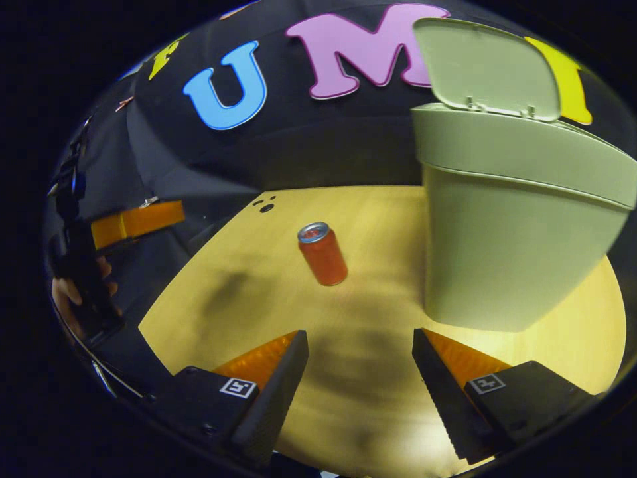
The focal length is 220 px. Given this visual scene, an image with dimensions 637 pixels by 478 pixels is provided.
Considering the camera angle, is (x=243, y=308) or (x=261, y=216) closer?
(x=243, y=308)

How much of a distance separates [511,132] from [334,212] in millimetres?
507

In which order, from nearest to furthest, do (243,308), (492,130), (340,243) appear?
(492,130), (243,308), (340,243)

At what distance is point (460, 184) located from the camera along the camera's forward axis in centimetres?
11.1

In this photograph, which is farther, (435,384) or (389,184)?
(389,184)

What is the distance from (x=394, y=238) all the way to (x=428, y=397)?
1.102ft

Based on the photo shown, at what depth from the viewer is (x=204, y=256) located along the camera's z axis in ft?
2.119

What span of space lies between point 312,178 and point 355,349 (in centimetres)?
57.9

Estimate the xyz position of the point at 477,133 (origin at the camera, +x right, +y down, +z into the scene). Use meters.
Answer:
(0.085, -0.070, 0.081)

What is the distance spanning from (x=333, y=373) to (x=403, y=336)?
0.114 metres

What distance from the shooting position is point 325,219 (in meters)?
0.558

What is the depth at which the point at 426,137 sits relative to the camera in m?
0.109

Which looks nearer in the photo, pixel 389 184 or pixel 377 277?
pixel 377 277

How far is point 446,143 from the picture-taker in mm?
99

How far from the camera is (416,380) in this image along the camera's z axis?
0.188 m

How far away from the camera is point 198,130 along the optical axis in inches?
21.67

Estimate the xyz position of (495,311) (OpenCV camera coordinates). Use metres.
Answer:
(0.192, 0.093, 0.164)

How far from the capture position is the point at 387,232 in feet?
1.428

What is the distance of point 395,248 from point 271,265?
0.279 meters

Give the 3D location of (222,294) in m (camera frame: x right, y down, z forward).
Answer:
(-0.233, 0.144, 0.457)

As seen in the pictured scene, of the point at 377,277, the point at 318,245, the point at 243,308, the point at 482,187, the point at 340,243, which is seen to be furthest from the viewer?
the point at 340,243

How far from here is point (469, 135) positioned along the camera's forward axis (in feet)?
0.278

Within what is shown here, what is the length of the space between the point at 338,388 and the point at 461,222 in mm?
269
